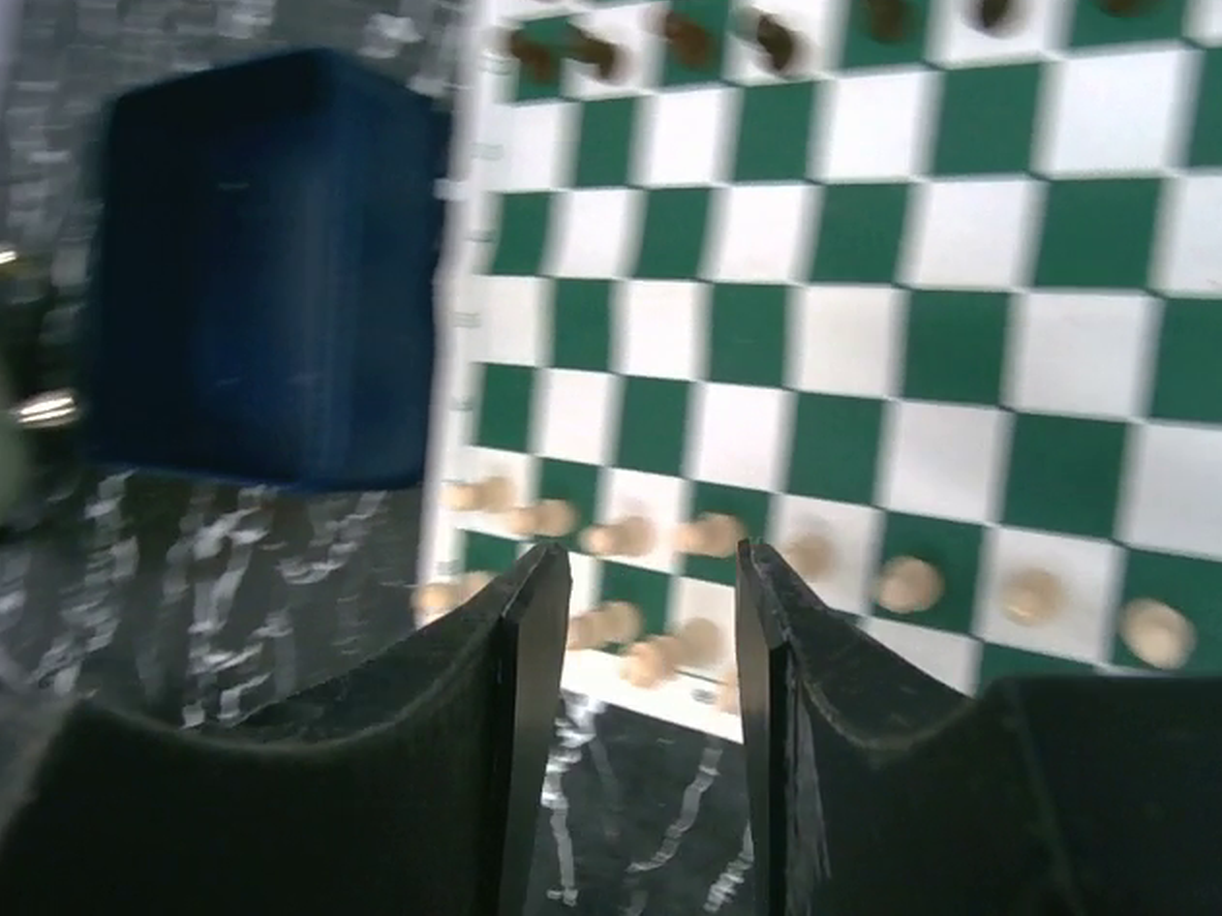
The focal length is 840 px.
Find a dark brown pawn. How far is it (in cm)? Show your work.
Location: (595, 53)
Opposite edges: (570, 34), (620, 71)
Apparent size = √((620 - 570)² + (71 - 34)²) = 62 px
Actual size ≈ 2.3 cm
Depth = focal length × actual size / apparent size = 840 × 2.3 / 62 = 31.2 cm
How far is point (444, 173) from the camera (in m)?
0.377
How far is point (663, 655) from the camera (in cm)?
31.7
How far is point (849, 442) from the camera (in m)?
0.289
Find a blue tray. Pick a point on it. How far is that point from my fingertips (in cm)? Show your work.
Where the fingertips would meet: at (646, 559), depth ≈ 14.9 cm
Blue tray: at (258, 330), depth ≈ 44.2 cm
Ahead = object depth - fingertip depth = 44.2 - 14.9 = 29.3 cm
Right of the fingertips ≈ -22.1 cm
Down from the fingertips ≈ -8.6 cm
Distance = √(ahead² + right² + down²) = √(29.3² + (-22.1)² + (-8.6)²) = 37.7 cm
